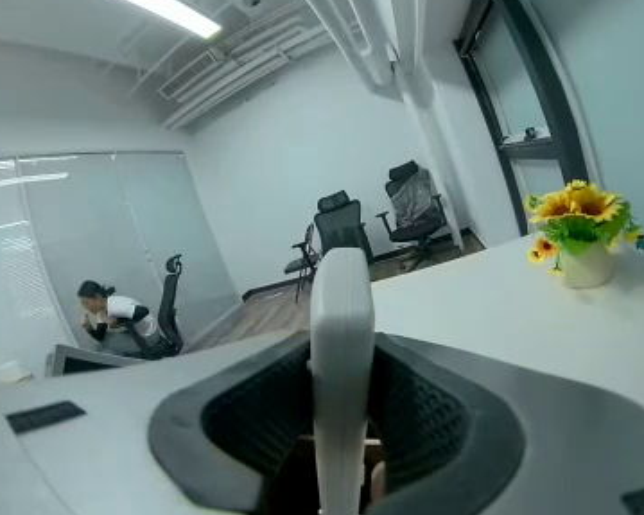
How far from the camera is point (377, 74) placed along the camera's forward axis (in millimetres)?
2254

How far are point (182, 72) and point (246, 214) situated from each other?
196.8 cm

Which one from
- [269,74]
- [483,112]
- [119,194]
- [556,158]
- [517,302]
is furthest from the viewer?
[269,74]

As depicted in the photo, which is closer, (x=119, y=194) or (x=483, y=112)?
(x=483, y=112)

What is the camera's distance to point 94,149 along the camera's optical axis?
7.630 feet

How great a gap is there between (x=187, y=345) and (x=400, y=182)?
312.6 centimetres

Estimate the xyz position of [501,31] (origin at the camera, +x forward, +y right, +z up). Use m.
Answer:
(0.909, 0.926, 1.129)

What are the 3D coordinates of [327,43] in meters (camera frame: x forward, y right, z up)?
(2.617, 0.022, 2.536)

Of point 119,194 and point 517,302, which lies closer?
point 517,302

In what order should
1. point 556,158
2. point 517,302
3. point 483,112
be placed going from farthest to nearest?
point 483,112 → point 556,158 → point 517,302

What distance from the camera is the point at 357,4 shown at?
107.2cm

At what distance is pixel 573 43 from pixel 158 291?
12.507ft

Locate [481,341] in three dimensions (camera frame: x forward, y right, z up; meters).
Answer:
(0.391, 0.247, -0.142)

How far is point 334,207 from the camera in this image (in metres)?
2.760

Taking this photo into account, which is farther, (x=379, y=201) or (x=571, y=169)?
(x=379, y=201)

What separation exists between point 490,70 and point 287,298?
3.212 m

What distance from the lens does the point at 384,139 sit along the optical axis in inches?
111.26

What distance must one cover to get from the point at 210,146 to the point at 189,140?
1.426 ft

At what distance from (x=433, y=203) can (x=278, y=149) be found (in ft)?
6.564

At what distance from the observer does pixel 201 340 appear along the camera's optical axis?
328.8 centimetres

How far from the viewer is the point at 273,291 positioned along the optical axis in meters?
3.967

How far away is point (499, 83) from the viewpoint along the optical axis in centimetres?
126.4

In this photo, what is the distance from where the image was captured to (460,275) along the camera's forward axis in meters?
0.615
